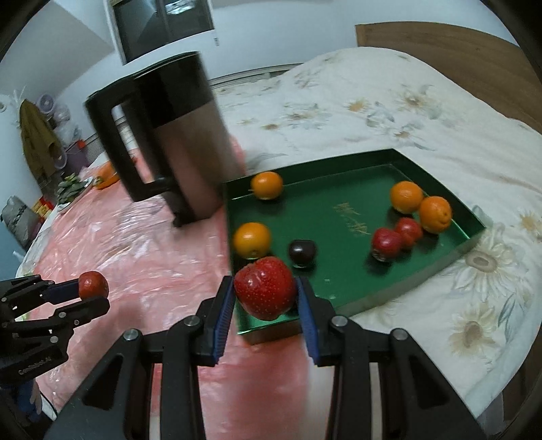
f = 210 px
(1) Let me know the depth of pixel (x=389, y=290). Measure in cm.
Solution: 14.3 centimetres
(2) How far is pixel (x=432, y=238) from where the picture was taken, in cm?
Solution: 18.9 centimetres
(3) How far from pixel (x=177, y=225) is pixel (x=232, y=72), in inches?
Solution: 73.8 inches
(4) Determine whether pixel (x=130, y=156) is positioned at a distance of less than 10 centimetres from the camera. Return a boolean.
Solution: false
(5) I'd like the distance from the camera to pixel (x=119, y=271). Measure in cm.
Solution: 23.4 centimetres
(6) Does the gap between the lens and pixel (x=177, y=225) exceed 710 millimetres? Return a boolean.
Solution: false
